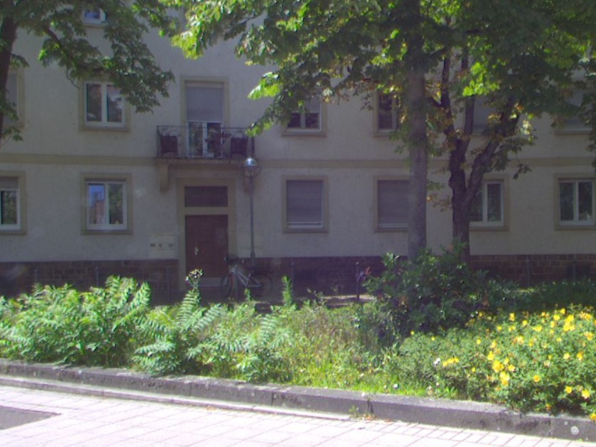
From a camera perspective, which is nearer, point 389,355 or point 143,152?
point 389,355

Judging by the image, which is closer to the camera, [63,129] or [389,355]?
[389,355]

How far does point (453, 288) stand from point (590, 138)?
17889 mm

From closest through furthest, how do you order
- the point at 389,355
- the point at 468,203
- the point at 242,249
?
the point at 389,355
the point at 468,203
the point at 242,249

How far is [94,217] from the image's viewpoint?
2345cm

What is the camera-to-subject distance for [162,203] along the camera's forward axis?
23438 millimetres

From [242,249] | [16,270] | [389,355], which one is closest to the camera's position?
[389,355]

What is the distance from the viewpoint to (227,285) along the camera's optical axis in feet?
69.3

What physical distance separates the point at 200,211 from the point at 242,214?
132 cm

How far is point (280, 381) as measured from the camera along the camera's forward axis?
6.96 metres

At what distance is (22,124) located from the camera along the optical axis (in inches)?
880

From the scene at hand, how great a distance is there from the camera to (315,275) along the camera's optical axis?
24.0 metres

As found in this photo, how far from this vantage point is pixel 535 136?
23.9 meters

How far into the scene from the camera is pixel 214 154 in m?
23.0

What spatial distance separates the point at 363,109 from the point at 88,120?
334 inches

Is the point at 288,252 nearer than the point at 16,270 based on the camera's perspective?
No

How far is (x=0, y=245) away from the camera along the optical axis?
22.1 m

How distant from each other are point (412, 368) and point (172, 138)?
17.5 metres

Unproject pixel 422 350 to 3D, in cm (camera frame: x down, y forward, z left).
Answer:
(109, 643, -111)

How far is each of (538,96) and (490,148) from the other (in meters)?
11.2

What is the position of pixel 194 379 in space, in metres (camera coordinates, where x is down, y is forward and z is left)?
(1.47, 7.22, 1.00)

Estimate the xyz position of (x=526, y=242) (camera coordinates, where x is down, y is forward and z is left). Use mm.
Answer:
(609, 23829, -7589)

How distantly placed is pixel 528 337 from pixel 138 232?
735 inches
